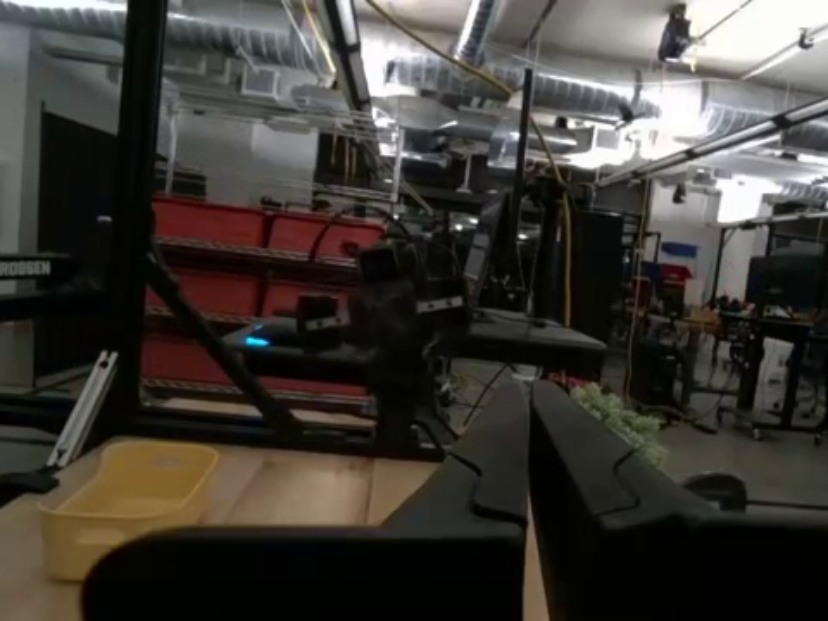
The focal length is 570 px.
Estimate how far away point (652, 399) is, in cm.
445.9
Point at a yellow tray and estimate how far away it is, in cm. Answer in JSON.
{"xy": [142, 497], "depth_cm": 54.4}
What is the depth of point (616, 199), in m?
5.234
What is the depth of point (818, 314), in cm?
428.8
